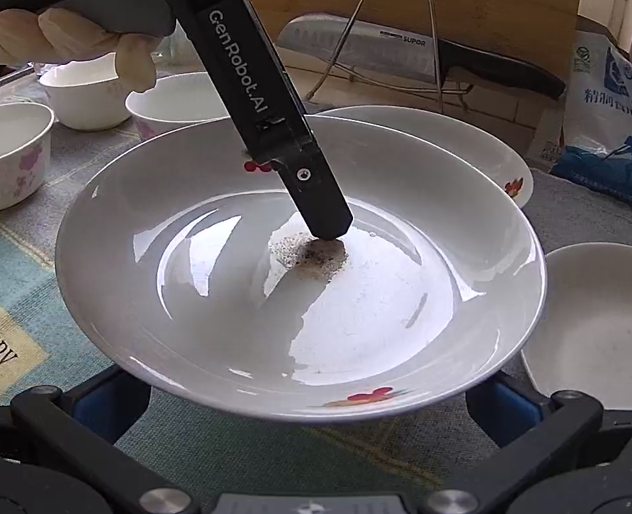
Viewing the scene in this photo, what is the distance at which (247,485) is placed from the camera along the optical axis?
17.3cm

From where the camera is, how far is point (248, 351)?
5.63 inches

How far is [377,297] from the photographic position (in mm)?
159

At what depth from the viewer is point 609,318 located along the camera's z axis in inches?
9.69

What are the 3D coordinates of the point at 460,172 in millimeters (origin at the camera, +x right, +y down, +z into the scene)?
(58, -34, 189)

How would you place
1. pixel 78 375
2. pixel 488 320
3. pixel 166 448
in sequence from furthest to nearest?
pixel 78 375, pixel 166 448, pixel 488 320

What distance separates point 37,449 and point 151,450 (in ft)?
0.387

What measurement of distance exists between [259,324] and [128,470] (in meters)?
0.088

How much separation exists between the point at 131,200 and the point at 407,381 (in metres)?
0.117

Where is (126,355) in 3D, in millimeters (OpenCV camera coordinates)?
(-46, 24, 110)

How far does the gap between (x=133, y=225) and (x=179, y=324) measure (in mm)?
45

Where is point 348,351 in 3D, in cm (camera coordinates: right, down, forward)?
(1.0, 2.8, 14.3)

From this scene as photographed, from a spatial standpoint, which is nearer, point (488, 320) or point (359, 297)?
point (488, 320)

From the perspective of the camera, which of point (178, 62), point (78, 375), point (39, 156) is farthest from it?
point (178, 62)

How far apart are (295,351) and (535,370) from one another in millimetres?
126

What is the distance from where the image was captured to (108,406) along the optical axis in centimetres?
10.4

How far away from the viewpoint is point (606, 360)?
0.728 feet

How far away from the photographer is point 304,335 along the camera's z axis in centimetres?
14.8

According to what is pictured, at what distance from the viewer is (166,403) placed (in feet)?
0.657

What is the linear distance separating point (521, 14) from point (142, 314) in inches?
17.00

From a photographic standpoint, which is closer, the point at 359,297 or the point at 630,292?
the point at 359,297

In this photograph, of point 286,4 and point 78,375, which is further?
point 286,4

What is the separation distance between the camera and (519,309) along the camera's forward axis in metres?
0.130
